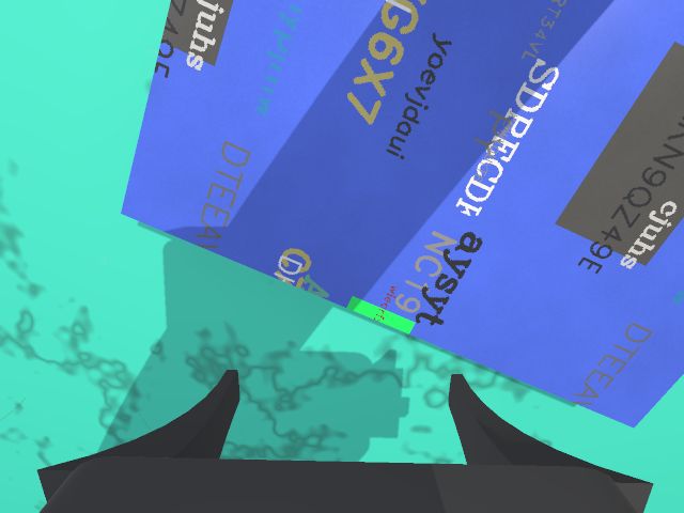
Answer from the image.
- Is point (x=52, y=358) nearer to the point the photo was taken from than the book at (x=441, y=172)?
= no
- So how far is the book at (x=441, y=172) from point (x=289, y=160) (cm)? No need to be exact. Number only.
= 5
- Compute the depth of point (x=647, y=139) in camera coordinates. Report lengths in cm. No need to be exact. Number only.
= 11
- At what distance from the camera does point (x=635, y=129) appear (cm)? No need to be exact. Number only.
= 11
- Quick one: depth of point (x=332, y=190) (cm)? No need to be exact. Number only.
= 13
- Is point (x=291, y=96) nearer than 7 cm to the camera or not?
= no
